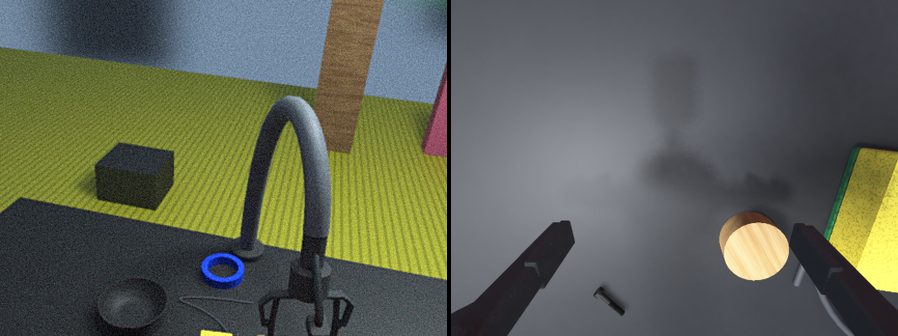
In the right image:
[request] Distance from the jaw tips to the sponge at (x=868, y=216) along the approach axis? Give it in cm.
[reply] 3.9 cm.
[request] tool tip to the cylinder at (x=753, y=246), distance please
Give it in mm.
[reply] 87 mm.
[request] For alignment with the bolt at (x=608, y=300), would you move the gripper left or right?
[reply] Left.
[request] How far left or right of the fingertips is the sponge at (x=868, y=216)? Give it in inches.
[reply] Right 5.0 in.
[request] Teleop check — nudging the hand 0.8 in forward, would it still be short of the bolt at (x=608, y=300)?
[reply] Yes.
